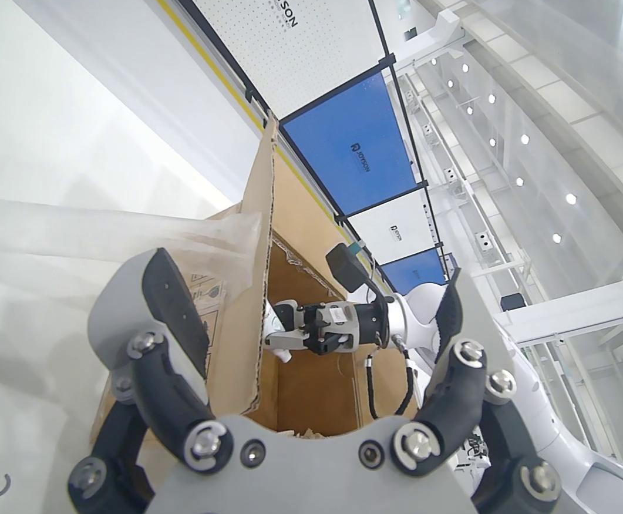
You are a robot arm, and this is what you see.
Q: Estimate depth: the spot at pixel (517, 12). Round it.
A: 455 centimetres
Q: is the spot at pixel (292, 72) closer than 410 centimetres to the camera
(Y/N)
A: Y
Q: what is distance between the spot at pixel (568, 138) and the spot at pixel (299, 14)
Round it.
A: 515 centimetres
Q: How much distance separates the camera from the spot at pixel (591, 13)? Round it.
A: 334 centimetres
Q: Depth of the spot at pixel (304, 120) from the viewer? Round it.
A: 247 centimetres
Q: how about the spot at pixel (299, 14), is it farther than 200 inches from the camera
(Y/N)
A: N
